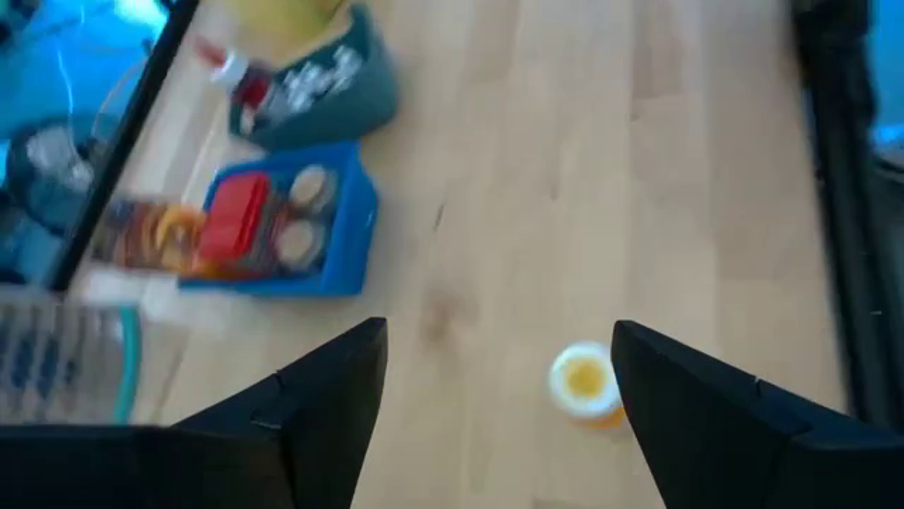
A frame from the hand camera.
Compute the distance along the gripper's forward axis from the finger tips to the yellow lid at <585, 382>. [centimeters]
4.7 cm
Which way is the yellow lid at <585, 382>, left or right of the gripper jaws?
right
